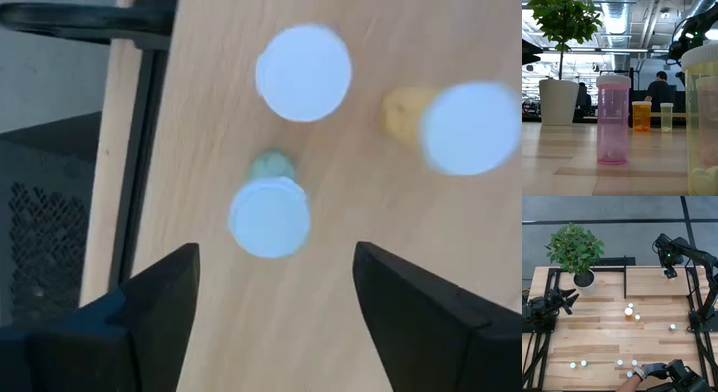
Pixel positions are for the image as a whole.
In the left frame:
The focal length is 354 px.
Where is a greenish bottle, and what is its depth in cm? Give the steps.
Location: (271, 214)
Edges: (232, 204), (308, 204)
Apparent size = 308 − 232 = 76 px
True size ≈ 2.4 cm
Depth = focal length × true size ÷ apparent size = 354 × 2.4 ÷ 76 = 11.2 cm
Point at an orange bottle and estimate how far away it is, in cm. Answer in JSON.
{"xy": [454, 128], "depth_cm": 10.1}
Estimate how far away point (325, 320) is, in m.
0.19
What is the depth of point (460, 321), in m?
0.06
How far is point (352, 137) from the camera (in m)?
0.16
